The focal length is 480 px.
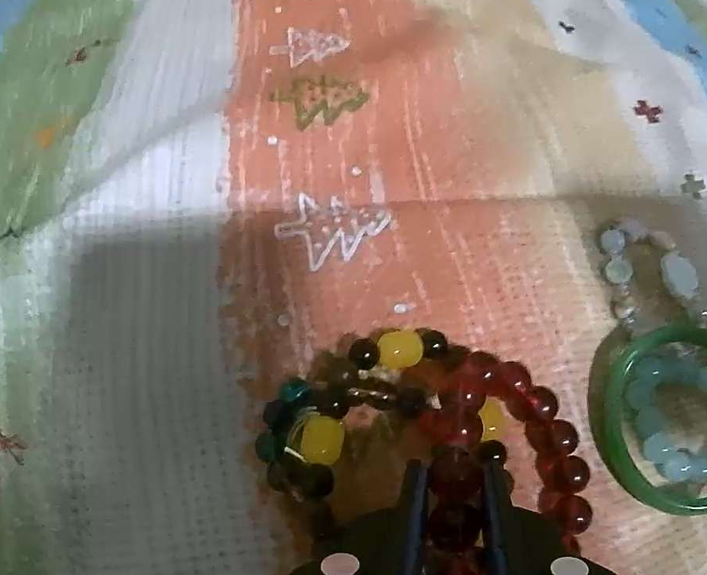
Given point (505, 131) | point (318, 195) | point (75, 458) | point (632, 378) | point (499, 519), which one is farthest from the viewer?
point (505, 131)

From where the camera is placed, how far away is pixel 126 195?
0.572 ft

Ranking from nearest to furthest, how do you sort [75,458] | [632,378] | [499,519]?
[499,519] < [75,458] < [632,378]

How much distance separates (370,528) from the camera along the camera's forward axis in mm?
86

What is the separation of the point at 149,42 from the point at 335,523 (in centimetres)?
27.1

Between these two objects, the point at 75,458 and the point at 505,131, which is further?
the point at 505,131

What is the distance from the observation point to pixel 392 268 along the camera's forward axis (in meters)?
0.173

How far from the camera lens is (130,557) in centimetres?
11.8

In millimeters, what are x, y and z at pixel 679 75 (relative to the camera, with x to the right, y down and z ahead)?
(220, -165, 266)

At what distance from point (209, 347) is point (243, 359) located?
13 mm

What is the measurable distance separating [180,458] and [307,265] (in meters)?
0.078

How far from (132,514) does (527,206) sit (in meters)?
0.187

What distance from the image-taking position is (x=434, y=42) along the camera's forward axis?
0.250 meters

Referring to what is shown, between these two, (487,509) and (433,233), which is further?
(433,233)

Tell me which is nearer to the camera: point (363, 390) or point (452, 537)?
point (452, 537)

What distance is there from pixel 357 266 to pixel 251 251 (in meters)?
0.039

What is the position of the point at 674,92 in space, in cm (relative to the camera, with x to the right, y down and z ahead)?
(20.5, -14.3, 25.5)

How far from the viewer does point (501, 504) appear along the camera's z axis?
90mm

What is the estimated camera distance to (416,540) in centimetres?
8.0

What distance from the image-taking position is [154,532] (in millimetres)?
123

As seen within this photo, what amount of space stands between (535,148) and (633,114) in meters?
0.087

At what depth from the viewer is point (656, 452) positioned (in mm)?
142

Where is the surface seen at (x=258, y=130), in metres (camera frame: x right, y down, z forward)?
(-0.042, -0.066, 0.193)
